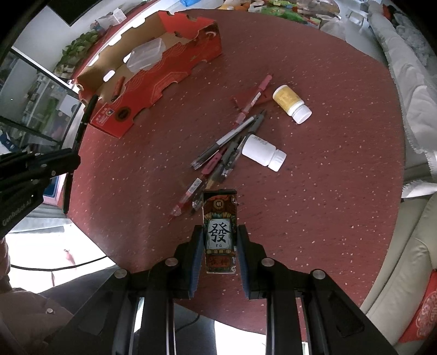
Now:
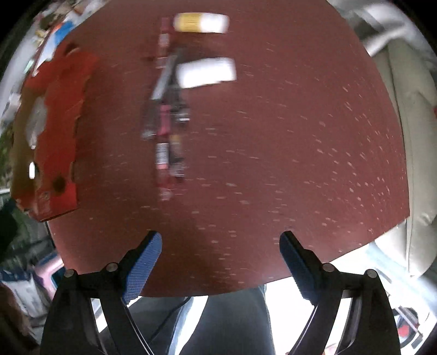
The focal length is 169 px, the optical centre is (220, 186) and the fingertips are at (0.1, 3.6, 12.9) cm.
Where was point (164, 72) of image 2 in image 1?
[237, 128]
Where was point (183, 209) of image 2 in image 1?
[181, 229]
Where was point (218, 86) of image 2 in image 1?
[263, 168]
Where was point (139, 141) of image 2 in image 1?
[188, 164]
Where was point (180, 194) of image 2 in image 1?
[187, 219]
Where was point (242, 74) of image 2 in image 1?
[285, 171]
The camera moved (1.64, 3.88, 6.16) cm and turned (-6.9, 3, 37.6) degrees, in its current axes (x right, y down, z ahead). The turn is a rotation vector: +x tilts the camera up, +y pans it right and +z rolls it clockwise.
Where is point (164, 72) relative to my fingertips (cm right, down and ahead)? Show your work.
Match in image 1: (237, 128)
Lens distortion: too large to triangulate
Depth by eye ≈ 18.3 cm
Right of the camera ≈ -7.6 cm
Down from the camera ≈ -15.6 cm
From the fingertips = (right, down, depth) − fingertips = (-7.6, -15.6, 18.3) − (0.1, 3.6, 12.9) = (-7.7, -19.2, 5.4) cm
Between the fingers? no
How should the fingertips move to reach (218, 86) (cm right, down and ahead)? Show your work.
Match in image 1: (263, 168)
Lens distortion: too large to triangulate
Depth by eye ≈ 18.2 cm
Right of the camera ≈ -0.2 cm
Down from the camera ≈ -12.3 cm
From the fingertips = (right, down, depth) − fingertips = (-0.2, -12.3, 18.2) − (0.1, 3.6, 12.9) = (-0.3, -15.9, 5.3) cm
Between the fingers? no
